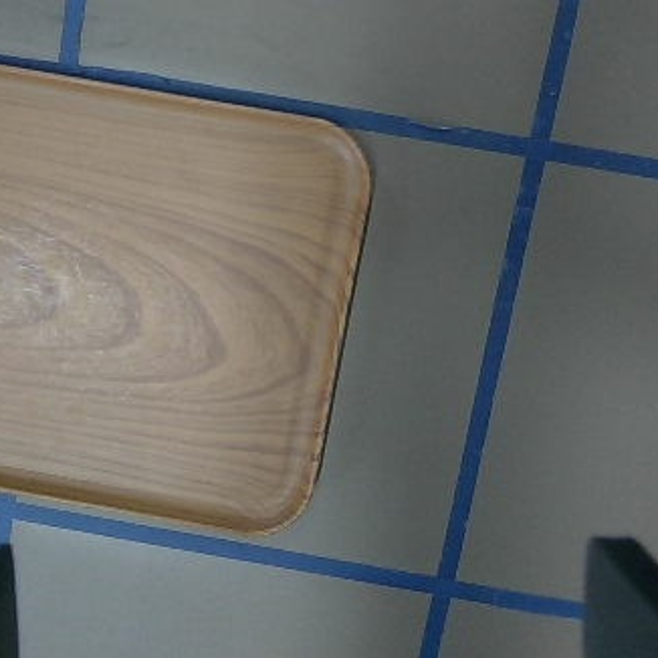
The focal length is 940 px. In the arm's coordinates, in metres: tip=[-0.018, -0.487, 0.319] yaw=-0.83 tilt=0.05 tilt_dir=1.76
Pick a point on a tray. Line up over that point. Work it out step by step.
Tray: pixel (43, 285)
Going straight down, the gripper lands at: (278, 285)
Gap right in the image ≈ -0.124 m
Gap up in the image ≈ 0.002 m
Image right, in the arm's axes = (cos(yaw), sin(yaw)) = (cos(-0.83), sin(-0.83)) = (0.675, -0.738)
Image up, in the arm's axes = (-sin(yaw), cos(yaw)) = (0.738, 0.675)
Move = gap right × image right + gap up × image up = -0.124 × (0.675, -0.738) + 0.002 × (0.738, 0.675) = (-0.082, 0.093) m
Goal = tip + move = (-0.018, -0.487) + (-0.082, 0.093) = (-0.100, -0.394) m
Length of the move = √((-0.082)² + 0.093²) = 0.124 m
Lined up before moving (within 0.02 m)? 0.124 ≥ 0.02, so no
